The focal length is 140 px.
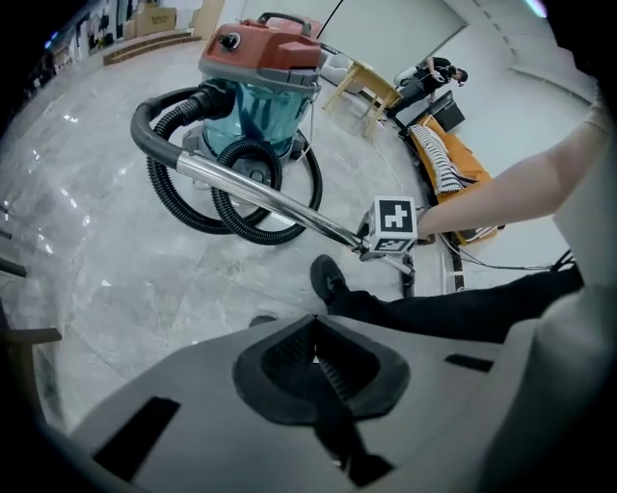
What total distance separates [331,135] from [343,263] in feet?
2.652

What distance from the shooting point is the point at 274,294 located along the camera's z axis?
1.289 ft

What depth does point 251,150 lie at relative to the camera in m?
0.293

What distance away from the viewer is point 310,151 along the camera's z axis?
1.886 ft

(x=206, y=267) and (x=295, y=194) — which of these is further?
(x=295, y=194)

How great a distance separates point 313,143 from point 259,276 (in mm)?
709

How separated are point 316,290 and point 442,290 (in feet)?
3.652

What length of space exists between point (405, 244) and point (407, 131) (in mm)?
2547

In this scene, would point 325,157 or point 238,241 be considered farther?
point 325,157

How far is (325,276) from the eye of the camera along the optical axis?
0.428 metres

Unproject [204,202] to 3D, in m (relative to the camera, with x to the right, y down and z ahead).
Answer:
(-0.320, -0.131, 0.371)

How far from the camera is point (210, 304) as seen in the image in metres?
0.312

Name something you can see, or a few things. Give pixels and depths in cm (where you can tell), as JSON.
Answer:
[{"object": "black ribbed hose", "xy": [183, 207], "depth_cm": 23.2}, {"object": "red-and-teal vacuum cleaner", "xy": [260, 67]}]

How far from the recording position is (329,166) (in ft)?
2.199

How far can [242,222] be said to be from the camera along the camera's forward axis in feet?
0.985

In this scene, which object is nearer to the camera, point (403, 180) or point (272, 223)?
point (272, 223)

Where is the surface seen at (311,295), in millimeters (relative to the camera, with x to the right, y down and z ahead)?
(0, 154, 443)

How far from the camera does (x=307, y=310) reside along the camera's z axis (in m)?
0.421
